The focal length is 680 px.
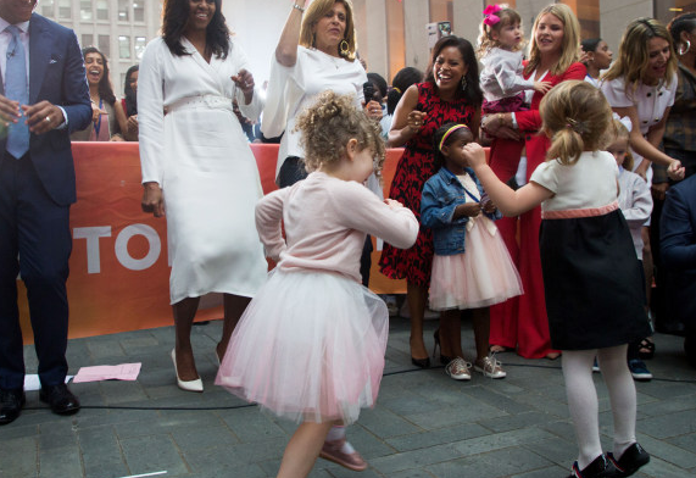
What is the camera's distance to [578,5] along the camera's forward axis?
49.6 feet

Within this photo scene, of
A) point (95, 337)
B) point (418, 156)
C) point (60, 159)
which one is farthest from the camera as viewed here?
point (95, 337)

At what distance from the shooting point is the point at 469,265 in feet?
13.9

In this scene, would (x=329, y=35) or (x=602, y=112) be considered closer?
(x=602, y=112)

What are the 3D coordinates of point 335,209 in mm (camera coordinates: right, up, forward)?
(-44, 111, 2516)

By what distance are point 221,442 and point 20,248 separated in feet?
5.18

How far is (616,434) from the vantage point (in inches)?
106

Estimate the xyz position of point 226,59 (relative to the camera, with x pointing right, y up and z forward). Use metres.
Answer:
(-0.75, 1.12, 4.21)

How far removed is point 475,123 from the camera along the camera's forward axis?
467cm

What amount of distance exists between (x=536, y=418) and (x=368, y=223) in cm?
163

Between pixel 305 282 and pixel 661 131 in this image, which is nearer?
pixel 305 282

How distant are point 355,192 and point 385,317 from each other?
1.67ft

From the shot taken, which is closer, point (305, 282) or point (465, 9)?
point (305, 282)

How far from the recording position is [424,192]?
4.44 meters

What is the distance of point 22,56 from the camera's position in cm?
375

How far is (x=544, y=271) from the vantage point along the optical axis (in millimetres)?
2911

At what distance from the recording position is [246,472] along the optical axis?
114 inches

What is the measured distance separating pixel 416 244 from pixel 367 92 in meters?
1.06

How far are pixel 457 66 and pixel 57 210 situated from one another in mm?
2618

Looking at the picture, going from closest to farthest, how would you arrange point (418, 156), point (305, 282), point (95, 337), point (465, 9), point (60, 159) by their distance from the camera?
point (305, 282) < point (60, 159) < point (418, 156) < point (95, 337) < point (465, 9)

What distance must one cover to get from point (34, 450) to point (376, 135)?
2.17 metres

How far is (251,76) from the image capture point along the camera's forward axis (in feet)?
13.9

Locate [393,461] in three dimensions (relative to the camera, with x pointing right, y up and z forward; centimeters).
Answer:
(20, -97, 297)
